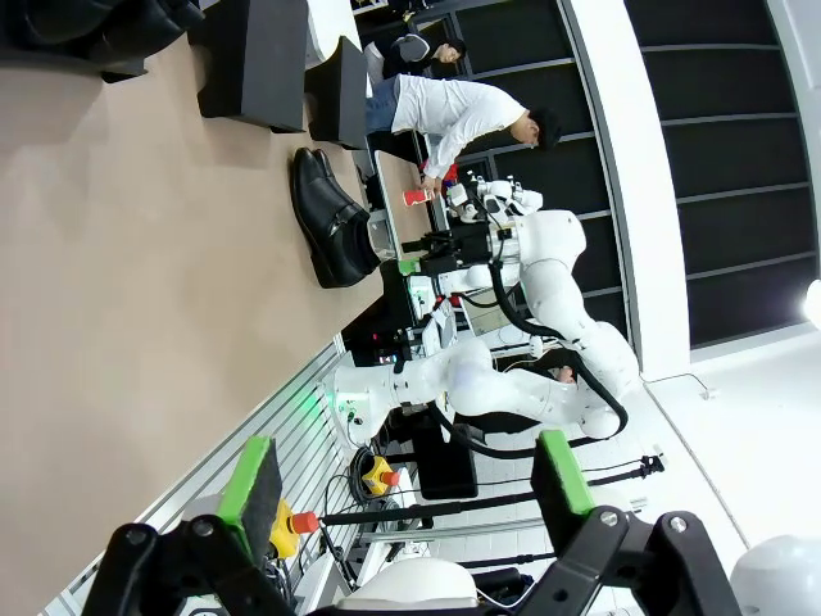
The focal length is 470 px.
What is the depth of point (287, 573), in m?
0.731
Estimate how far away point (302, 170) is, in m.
0.796
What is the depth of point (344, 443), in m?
1.121
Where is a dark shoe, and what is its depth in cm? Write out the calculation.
Pixel: (331, 221)
Endpoints: (310, 151), (355, 283)
Apparent size = sqrt((355 - 310)^2 + (283 - 151)^2) = 139 px
Actual size ≈ 26.2 cm
Distance from the camera = focal length * actual size / apparent size = 470 * 26.2 / 139 = 88.6 cm
